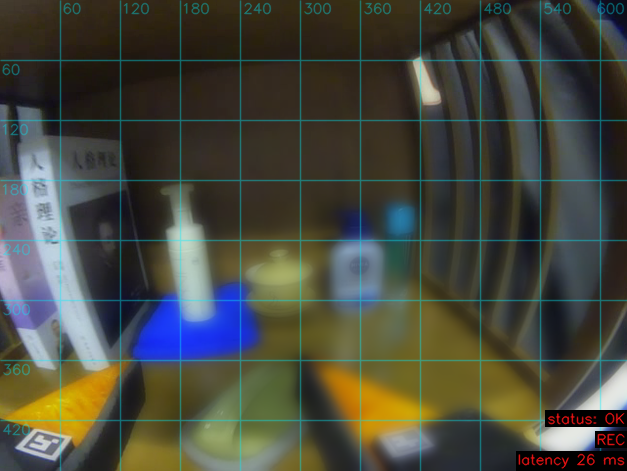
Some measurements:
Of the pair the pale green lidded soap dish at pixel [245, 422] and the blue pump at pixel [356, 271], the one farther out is the blue pump.
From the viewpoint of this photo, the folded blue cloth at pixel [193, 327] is 31.9 centimetres away.
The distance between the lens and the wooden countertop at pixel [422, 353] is 29.2 centimetres.
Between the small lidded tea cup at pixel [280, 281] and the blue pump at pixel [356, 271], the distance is 8.6 centimetres.
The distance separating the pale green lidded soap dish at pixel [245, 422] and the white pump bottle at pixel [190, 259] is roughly 21.6 centimetres.
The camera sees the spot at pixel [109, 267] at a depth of 29.0 centimetres.
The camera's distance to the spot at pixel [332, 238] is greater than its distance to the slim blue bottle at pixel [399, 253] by 8.2 centimetres.
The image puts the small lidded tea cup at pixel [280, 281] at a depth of 35.3 centimetres.
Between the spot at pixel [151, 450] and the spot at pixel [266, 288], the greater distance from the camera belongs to the spot at pixel [266, 288].
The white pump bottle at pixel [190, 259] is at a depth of 33.0 centimetres.
